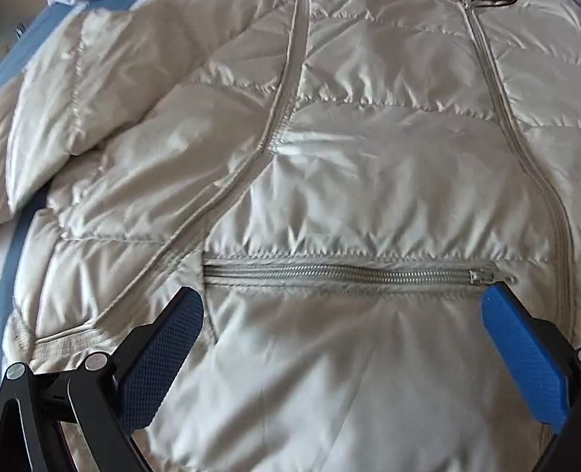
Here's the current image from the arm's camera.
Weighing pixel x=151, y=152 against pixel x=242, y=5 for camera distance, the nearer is pixel x=151, y=152.
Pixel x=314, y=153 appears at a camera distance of fourteen centimetres.
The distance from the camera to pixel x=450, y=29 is nineteen centimetres.
